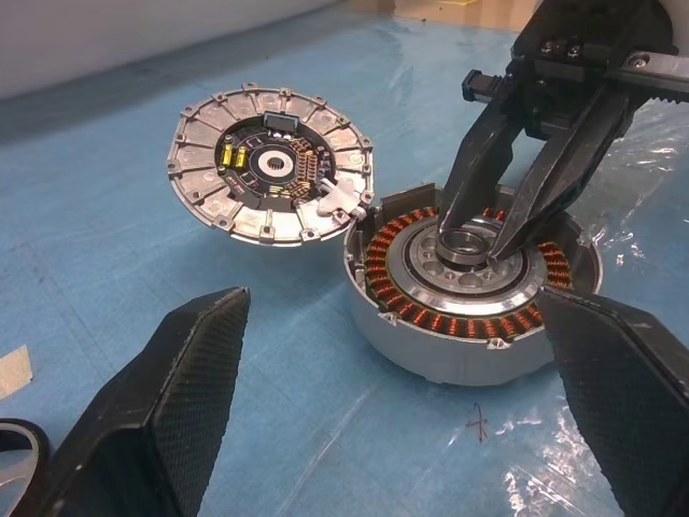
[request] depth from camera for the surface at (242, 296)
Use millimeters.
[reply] 95 mm.
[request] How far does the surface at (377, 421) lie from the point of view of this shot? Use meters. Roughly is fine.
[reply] 0.14 m.
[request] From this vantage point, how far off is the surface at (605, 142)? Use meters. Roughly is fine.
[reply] 0.14 m.
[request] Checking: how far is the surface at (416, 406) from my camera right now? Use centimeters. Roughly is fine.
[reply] 15 cm.
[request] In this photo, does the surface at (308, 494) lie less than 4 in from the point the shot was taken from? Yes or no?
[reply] No.
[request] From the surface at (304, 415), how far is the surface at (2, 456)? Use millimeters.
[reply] 108 mm.
